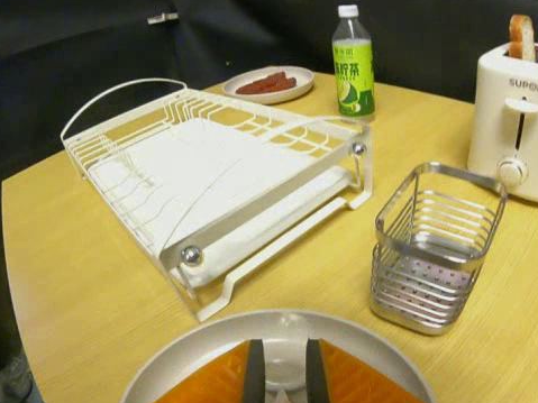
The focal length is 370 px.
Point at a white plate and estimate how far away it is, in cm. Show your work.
Position in the image: (297, 74)
Edge pixels: (222, 89), (312, 81)
Apparent size = √((312 - 222)² + (89 - 81)²) = 90 px
Physical size ≈ 19.8 cm
Depth = focal length × physical size / apparent size = 370 × 19.8 / 90 = 81.4 cm
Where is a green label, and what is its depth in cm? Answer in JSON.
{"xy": [352, 52], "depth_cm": 49.0}
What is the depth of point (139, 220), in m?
0.41
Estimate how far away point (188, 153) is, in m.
0.53
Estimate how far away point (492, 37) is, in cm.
54.7
